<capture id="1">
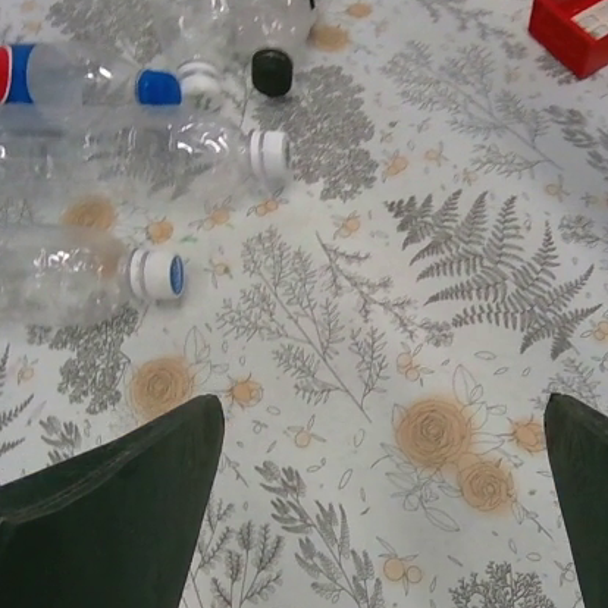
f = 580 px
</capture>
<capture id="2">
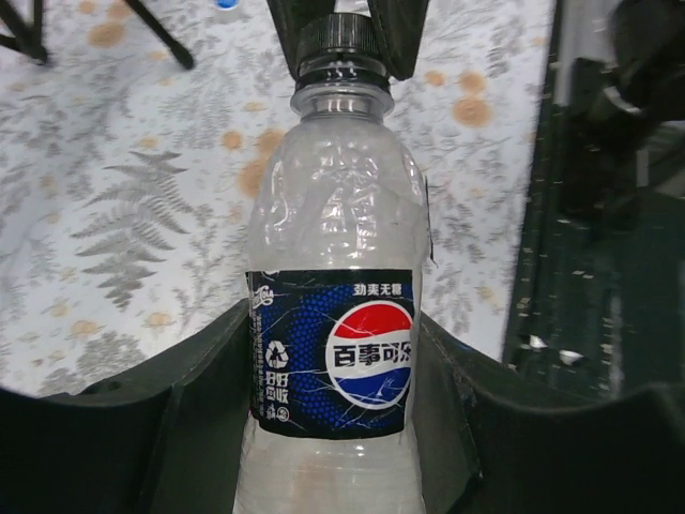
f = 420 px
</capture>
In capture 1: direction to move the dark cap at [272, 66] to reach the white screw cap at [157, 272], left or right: left
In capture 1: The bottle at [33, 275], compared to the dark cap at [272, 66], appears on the left side in the image.
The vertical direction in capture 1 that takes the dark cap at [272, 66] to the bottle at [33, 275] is down.
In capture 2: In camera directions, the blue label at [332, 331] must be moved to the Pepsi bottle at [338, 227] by 0.2 centimeters to the right, 2.5 centimeters up and 0.4 centimeters forward.
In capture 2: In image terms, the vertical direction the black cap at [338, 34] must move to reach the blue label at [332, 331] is down.
